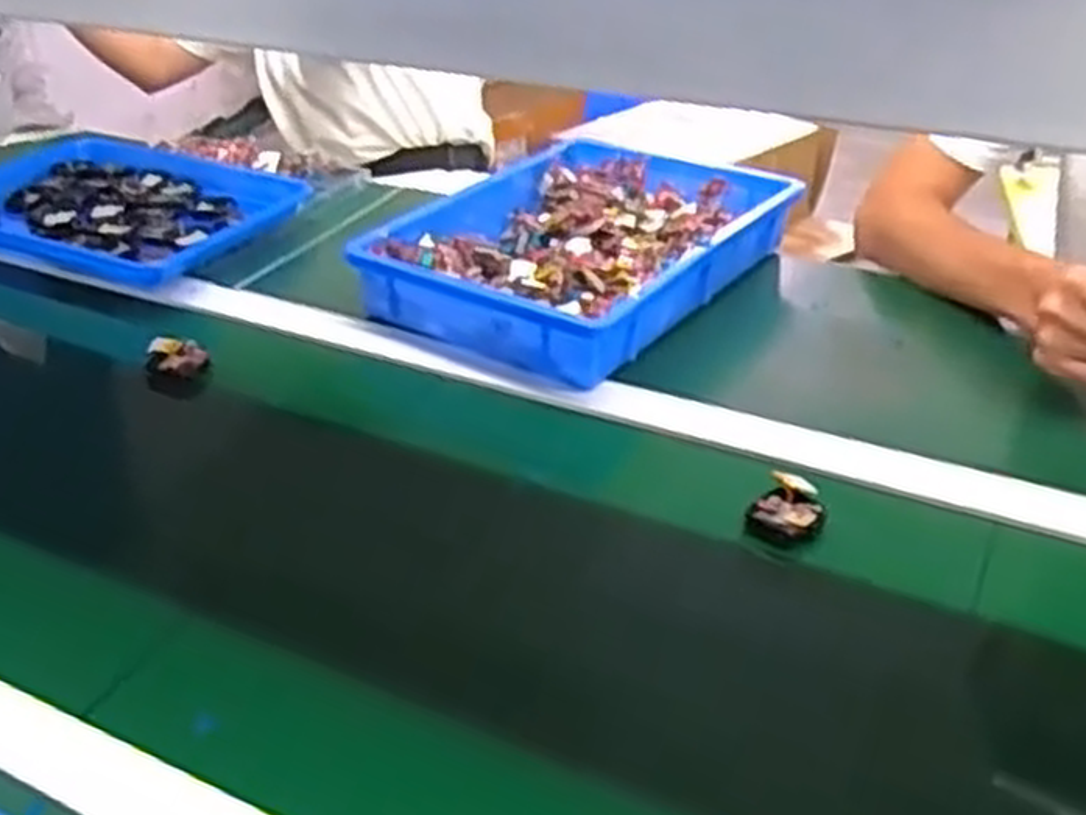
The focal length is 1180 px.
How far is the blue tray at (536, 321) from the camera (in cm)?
104.7
